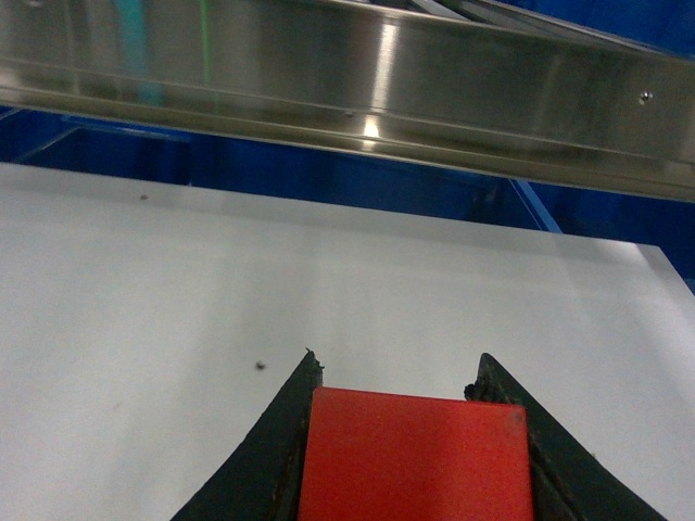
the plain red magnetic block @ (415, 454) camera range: 6.6 cm.
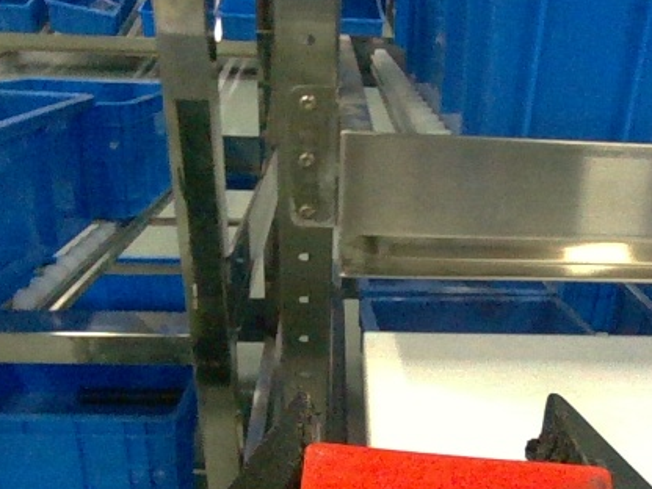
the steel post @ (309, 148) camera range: 54.9 cm.
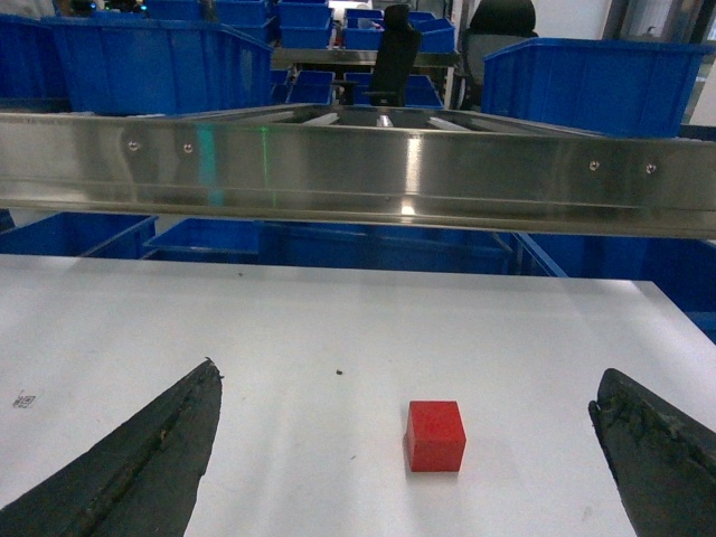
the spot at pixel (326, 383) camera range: 39.0 cm.
